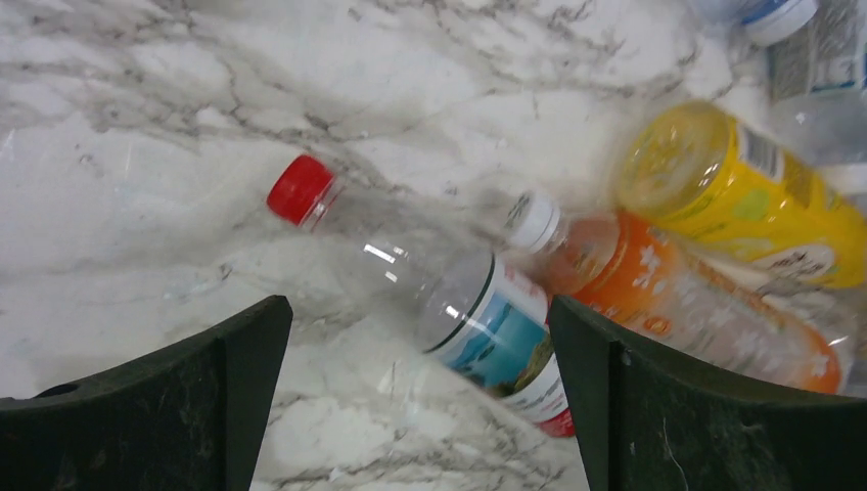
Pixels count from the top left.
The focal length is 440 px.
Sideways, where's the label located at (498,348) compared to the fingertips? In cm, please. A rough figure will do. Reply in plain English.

The left/right displacement of the label located at (498,348) relative to the tool tip is 4 centimetres to the right.

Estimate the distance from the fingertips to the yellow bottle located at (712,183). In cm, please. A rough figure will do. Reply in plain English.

The yellow bottle located at (712,183) lies roughly 16 centimetres from the fingertips.

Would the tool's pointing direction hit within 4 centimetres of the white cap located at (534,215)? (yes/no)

No

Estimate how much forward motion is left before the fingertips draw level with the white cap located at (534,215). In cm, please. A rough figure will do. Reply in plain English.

Along the tool axis, the white cap located at (534,215) sits beyond the tool tip by 7 centimetres.

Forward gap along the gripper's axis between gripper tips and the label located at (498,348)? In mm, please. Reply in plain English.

To be level with the label located at (498,348), the gripper must still advance 14 millimetres.

